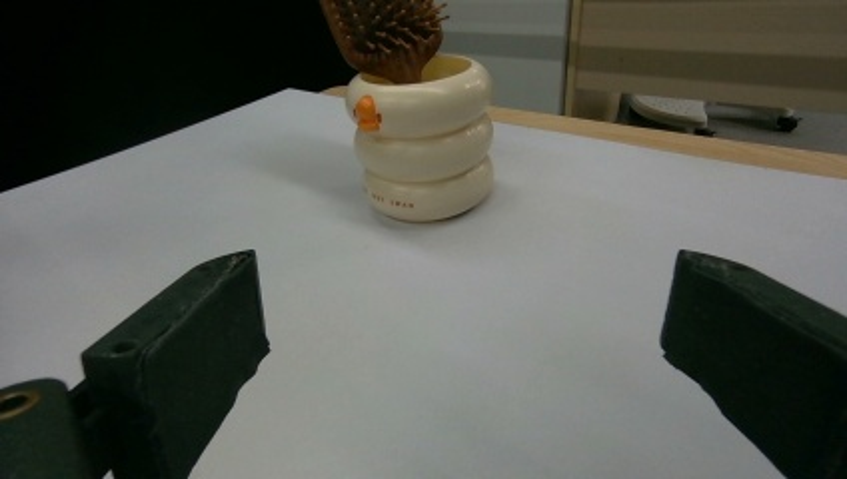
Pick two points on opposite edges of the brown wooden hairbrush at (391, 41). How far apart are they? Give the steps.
Real span ≈ 7.2 cm
Opposite edges: (336, 41), (440, 41)
Apparent span = 440 - 336 = 104 px
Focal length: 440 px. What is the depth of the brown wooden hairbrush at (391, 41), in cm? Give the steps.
Depth = focal length · real span / apparent span = 440 · 7.2 / 104 = 30.5 cm
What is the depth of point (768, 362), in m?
0.070
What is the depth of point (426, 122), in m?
0.272
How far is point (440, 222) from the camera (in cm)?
31.8
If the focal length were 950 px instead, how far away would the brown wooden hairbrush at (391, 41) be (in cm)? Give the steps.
Depth = focal length · real span / apparent span = 950 · 7.2 / 104 = 65.8 cm
